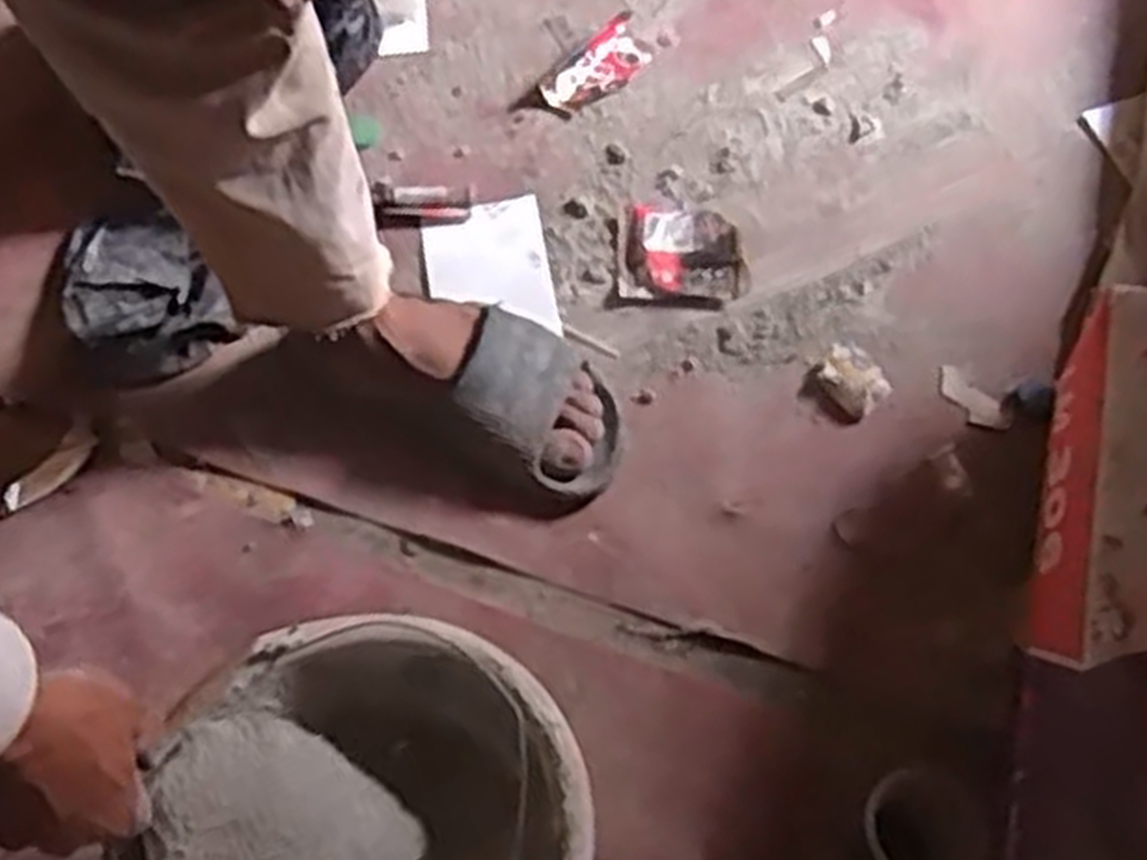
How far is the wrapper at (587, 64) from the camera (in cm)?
111.9
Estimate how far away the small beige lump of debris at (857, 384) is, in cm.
97.0
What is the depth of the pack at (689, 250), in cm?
102.5
